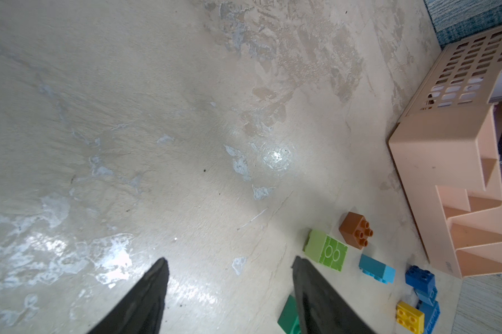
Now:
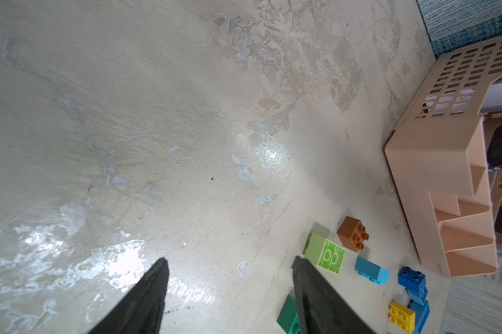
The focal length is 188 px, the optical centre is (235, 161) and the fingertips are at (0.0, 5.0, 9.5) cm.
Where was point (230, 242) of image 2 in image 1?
[224, 237]
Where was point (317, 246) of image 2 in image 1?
[317, 242]
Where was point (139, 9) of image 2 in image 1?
out of view
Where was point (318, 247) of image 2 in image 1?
[318, 243]
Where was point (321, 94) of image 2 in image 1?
[319, 84]
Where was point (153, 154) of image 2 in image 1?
[141, 144]
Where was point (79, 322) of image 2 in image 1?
[63, 319]
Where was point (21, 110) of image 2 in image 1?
out of view
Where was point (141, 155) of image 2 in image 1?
[128, 145]
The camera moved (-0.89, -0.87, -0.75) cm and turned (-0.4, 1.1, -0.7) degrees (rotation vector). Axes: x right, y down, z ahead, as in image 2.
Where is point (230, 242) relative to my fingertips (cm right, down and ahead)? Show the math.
Same point in image 1: (224, 237)
Lens distortion: small, but non-square pixels can throw off triangulation
Depth by eye ≈ 18.1 cm
Right of the camera ≈ -0.5 cm
Down from the camera ≈ 7.3 cm
Offset = (right, down, depth) − fingertips = (-0.5, 7.3, 18.1) − (0.0, 5.0, 9.5) = (-0.5, 2.3, 8.6) cm
Between the fingers? no
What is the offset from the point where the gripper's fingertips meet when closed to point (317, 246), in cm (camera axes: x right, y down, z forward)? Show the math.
Same point in image 1: (317, 242)
Lens distortion: small
With the camera's turn undone = (317, 242) rotated by (0.4, -1.1, 0.7) degrees = (312, 241)
Parallax in x = 312 − 317 = -5 px, too small to triangulate
Depth by eye ≈ 22.0 cm
Right of the camera ≈ 9.7 cm
Down from the camera ≈ 9.3 cm
Offset = (right, down, depth) − fingertips = (9.7, 9.3, 22.0) − (0.0, 5.0, 9.5) = (9.7, 4.3, 12.5) cm
Between the fingers? no
